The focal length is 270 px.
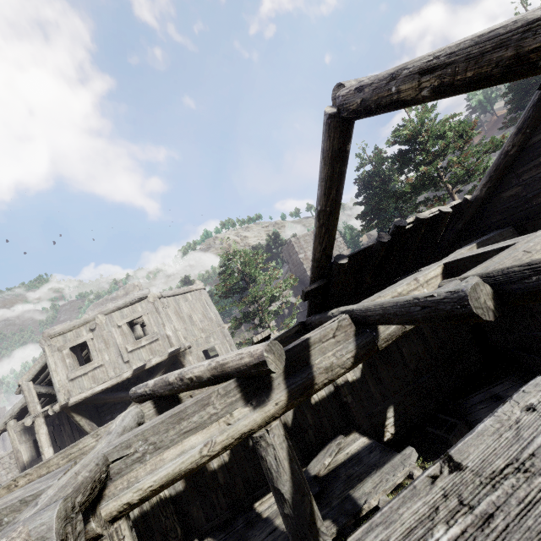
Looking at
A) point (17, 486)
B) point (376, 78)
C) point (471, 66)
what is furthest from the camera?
point (17, 486)

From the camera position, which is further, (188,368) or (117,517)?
(188,368)

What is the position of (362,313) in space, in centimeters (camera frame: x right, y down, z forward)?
(161, 75, 475)

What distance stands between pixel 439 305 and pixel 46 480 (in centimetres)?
527

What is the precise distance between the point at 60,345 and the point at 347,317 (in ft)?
40.2

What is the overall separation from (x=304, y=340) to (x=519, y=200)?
19.9 ft

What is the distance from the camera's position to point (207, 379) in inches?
181

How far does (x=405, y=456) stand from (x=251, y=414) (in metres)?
3.52

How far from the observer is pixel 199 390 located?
6234mm

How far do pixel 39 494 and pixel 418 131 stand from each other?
54.4 feet

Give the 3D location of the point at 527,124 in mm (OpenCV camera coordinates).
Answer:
(5293, -2999, 5562)

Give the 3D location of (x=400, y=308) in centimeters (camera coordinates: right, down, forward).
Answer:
(182, 54, 379)

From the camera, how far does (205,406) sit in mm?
3982

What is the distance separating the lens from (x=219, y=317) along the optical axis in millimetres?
15008

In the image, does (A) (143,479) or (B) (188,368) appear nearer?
(A) (143,479)

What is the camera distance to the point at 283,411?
4.25 m

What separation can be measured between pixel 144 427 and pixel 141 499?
814mm

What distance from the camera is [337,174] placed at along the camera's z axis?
440 cm

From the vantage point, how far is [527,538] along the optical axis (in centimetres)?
57

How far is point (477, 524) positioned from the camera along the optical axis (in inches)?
25.1

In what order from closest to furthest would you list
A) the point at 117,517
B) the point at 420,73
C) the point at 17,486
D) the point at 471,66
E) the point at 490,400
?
the point at 471,66 < the point at 420,73 < the point at 117,517 < the point at 17,486 < the point at 490,400

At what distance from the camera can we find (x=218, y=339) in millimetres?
14688

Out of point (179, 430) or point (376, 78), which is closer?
point (376, 78)
